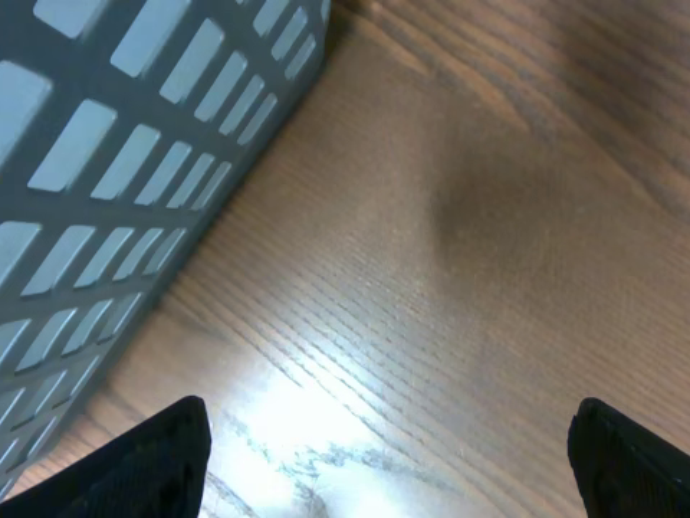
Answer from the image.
If you measured straight from the spot at pixel (574, 124) to the spot at pixel (101, 100) with a ruler, what would you get?
Just about 8.6 inches.
Please identify which of the spot at pixel (574, 124) and the spot at pixel (101, 100) is nearest the camera.
The spot at pixel (101, 100).
Would you say the spot at pixel (559, 449) sits under 4 inches away from the camera?
No
Give the depth of the spot at pixel (183, 91) relative to the camera.
Approximately 5.9 inches.
How far from the spot at pixel (362, 173) is the spot at pixel (29, 353)?
Around 6.6 inches.
Need the closer of the spot at pixel (29, 353) and the spot at pixel (538, 476) to the camera.
I'd say the spot at pixel (29, 353).
Please determine how far apart the spot at pixel (538, 476) and the spot at pixel (183, 91) are.
Best guess: 9.5 inches.
Depth to the spot at pixel (362, 173), please.
About 10.1 inches.
